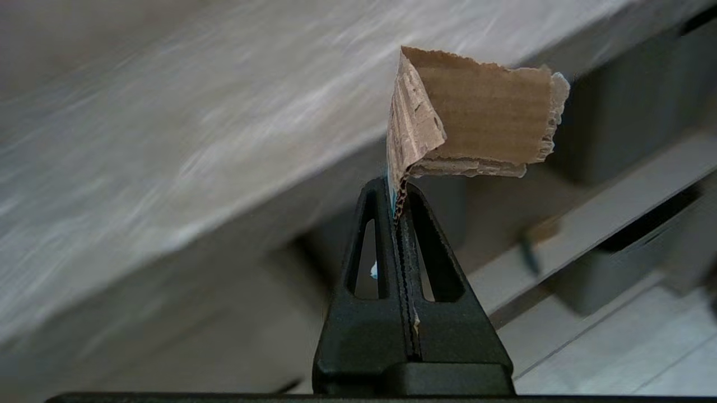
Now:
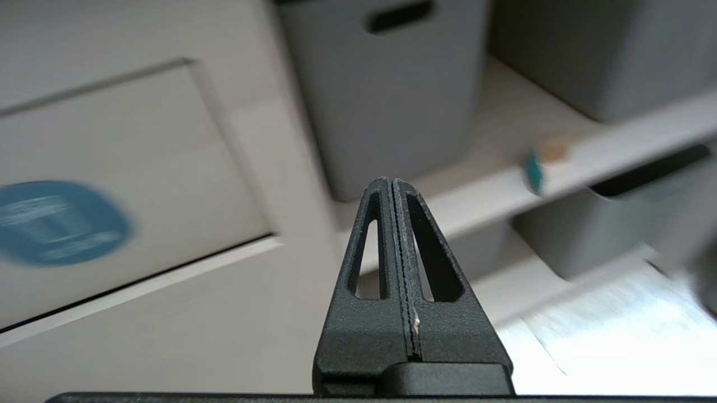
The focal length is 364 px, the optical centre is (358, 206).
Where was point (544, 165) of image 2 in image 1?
[539, 243]
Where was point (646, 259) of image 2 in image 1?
[659, 283]
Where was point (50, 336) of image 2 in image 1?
out of view
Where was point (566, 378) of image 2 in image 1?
out of view
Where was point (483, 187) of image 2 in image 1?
[486, 274]
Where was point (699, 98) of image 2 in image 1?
[673, 148]
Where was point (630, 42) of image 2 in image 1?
[596, 128]
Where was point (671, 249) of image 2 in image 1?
[681, 272]
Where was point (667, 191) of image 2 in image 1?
[662, 231]
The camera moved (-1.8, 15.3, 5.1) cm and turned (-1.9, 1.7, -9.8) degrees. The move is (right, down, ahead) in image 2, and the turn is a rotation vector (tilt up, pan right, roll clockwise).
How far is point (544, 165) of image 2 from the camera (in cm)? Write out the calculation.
Same point in image 1: (539, 243)
Lens distortion: small
Without the rotation = (539, 243) rotated by (1.9, -1.7, 9.8) degrees = (517, 259)
Parallax in y = 259 - 165 = 94 px
Pixels from centre = 259 - 206 = 53 px
Depth = (focal length * move down - pixels from centre * move ahead) / parallax = (364 * 15.3 - 53 * 5.1) / 94 = (5569.2 - 270.3) / 94 = 5298.9 / 94 = 56.4 cm
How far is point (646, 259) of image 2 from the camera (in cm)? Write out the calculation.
Same point in image 1: (659, 283)
Lens distortion: small
Without the rotation = (659, 283) rotated by (1.9, -1.7, 9.8) degrees = (623, 316)
Parallax in y = 316 - 259 = 57 px
Pixels from centre = 316 - 206 = 110 px
Depth = (focal length * move down - pixels from centre * move ahead) / parallax = (364 * 15.3 - 110 * 5.1) / 57 = (5569.2 - 561) / 57 = 5008.2 / 57 = 87.9 cm
